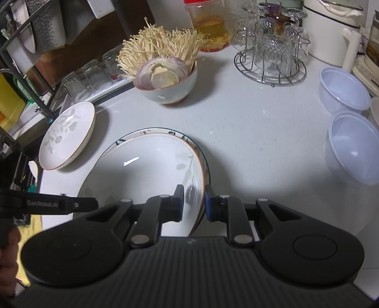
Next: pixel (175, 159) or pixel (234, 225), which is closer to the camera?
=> Pixel (234, 225) is the nearer one.
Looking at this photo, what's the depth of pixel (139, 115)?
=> Somewhere near 33 cm.
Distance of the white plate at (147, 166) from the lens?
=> Approximately 22 cm.
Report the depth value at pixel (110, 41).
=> The depth is 35 cm.
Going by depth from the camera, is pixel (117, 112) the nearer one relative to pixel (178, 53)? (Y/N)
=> N
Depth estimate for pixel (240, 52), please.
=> 38 cm.
